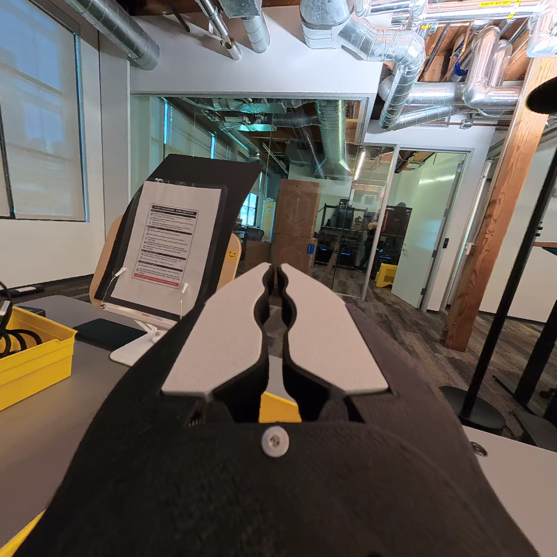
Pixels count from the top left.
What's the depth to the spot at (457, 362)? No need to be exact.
227 centimeters.
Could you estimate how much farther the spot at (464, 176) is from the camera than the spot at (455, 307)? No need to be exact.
80 centimeters.
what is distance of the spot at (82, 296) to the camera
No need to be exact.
258 centimeters.
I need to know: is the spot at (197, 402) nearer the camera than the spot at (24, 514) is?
Yes.
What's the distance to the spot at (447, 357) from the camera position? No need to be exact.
235 centimeters.
